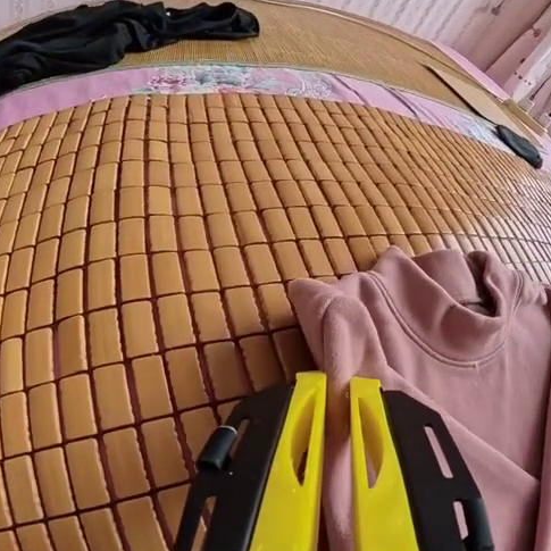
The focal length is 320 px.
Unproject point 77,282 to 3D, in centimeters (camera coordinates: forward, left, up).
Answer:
(20.8, 13.7, 0.4)

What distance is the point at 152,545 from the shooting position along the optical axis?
12.1 cm

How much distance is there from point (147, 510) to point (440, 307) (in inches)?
9.27

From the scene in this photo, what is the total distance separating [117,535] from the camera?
0.397 ft

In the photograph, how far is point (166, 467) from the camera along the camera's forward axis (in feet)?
0.484

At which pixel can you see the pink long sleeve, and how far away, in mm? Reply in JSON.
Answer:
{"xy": [489, 384], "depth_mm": 210}

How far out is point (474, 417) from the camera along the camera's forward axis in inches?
7.58

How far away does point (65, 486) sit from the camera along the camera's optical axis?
13.2 cm

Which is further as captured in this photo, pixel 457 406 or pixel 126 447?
pixel 457 406

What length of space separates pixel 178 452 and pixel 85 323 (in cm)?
10.2

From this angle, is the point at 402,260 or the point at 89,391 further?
the point at 402,260

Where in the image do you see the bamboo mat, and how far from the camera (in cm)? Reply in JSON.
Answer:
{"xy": [80, 270], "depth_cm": 21.4}

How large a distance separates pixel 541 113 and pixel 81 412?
4.746 feet

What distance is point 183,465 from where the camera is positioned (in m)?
0.150

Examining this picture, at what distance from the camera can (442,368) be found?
8.19 inches

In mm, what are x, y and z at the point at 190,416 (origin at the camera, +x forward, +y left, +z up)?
(166, 50, -75)

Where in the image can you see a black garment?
[57, 49]

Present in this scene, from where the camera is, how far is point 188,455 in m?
0.153

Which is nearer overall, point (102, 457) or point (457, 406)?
point (102, 457)

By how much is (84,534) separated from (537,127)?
1415mm
